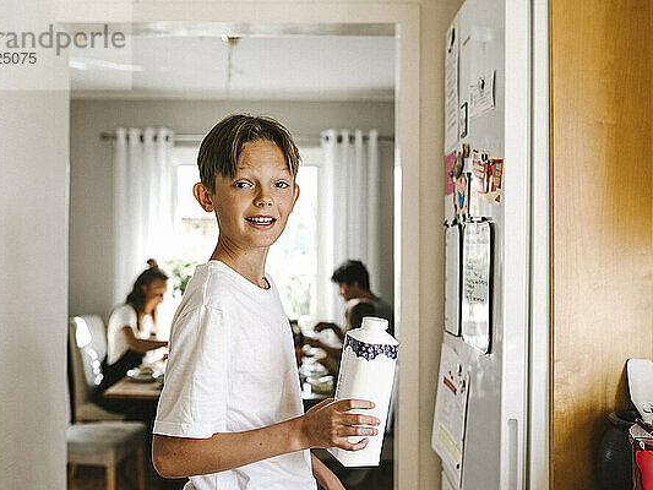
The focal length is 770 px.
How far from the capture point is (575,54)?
5.51 feet

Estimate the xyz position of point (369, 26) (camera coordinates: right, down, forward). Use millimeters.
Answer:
(143, -730, 2584)

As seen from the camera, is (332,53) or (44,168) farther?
(332,53)

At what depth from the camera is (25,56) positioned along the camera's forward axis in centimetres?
223

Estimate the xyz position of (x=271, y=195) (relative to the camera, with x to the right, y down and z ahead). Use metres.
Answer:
(-0.11, -0.10, 1.53)

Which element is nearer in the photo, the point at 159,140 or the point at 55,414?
the point at 55,414

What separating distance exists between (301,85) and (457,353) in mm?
4065

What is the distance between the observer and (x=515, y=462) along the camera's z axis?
1.70m

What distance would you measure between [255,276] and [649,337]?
0.85 meters

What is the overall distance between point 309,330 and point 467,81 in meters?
4.24

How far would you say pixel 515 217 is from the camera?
1.70m

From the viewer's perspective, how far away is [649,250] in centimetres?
167

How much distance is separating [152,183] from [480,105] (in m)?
4.59

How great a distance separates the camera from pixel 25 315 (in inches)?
87.9

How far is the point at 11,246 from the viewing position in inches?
84.0

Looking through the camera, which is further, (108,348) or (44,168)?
(108,348)

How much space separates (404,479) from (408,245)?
30.2 inches

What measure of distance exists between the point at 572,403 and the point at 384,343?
0.53m

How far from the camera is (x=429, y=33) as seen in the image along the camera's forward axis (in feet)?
8.41

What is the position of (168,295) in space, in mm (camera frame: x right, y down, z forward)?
(-1229, 395, 5994)

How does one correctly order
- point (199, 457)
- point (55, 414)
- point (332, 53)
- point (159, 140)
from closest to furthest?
1. point (199, 457)
2. point (55, 414)
3. point (332, 53)
4. point (159, 140)

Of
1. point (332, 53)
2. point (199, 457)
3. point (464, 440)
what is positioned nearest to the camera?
point (199, 457)

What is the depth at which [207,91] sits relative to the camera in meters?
6.10
